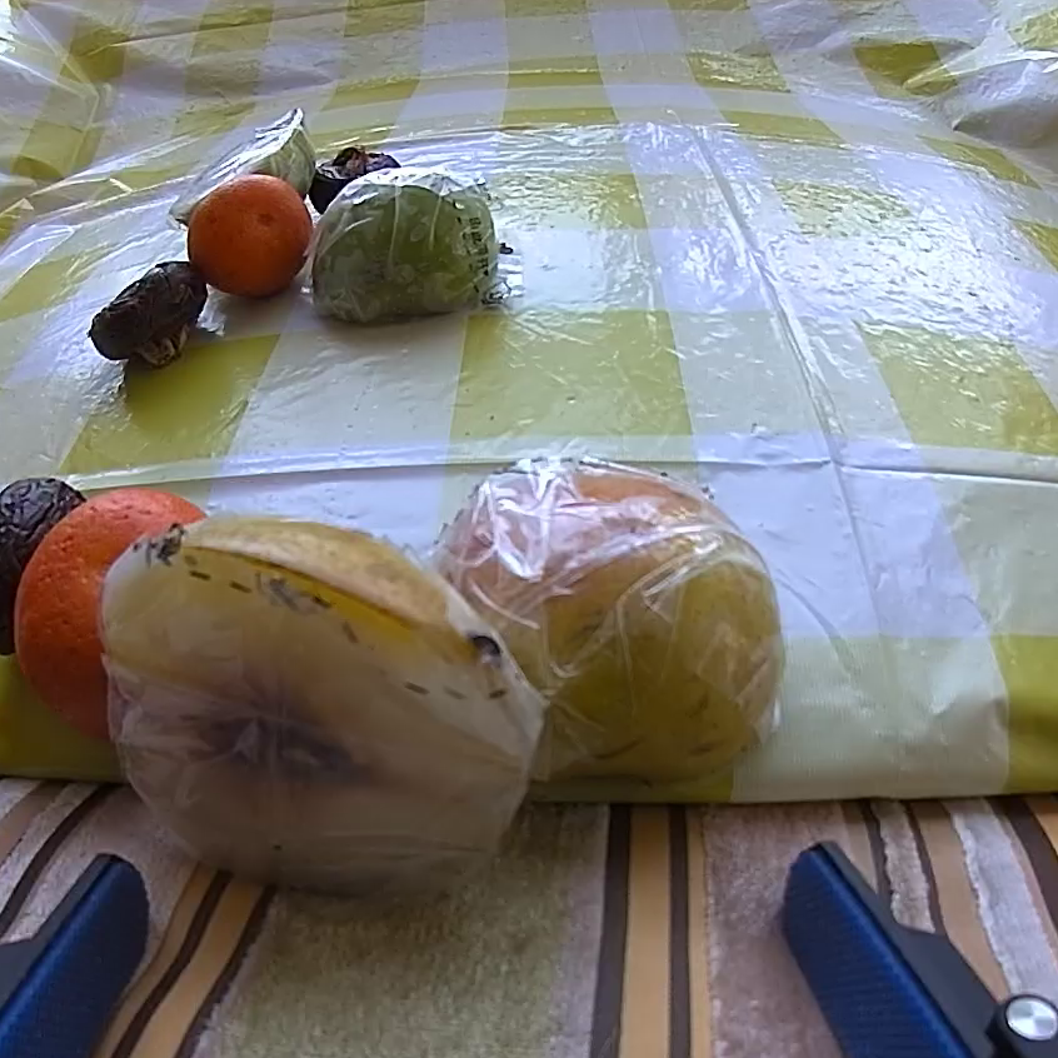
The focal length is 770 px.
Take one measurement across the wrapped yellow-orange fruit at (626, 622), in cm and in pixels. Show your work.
True span ≈ 5.6 cm
Endpoints: (550, 458), (698, 774)
Span in pixels = √((698 - 550)² + (774 - 458)²) = 349 px
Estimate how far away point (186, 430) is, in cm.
19.3
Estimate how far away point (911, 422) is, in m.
0.163
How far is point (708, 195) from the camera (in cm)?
24.1
